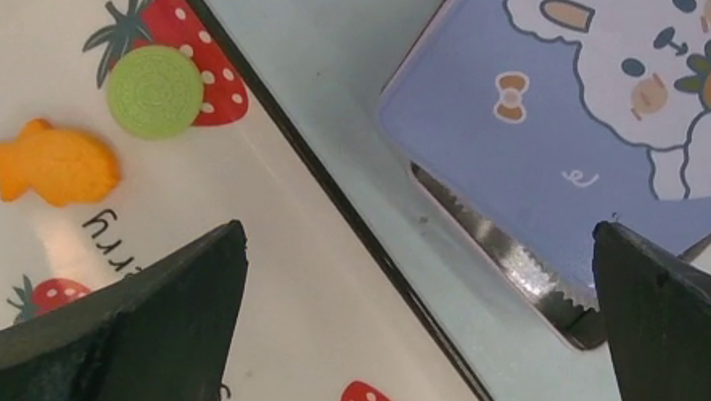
Input: I need the width of the green disc. Answer in centimetres.
Output: 4.5
Input: How far back from the lens is the green disc in centimetres?
Output: 29.3
Input: Looking at this photo, what's the depth of the lid in centimetres?
Output: 18.5
Input: Checking: how far is the orange fish biscuit from my camera right now in centimetres?
Output: 28.2
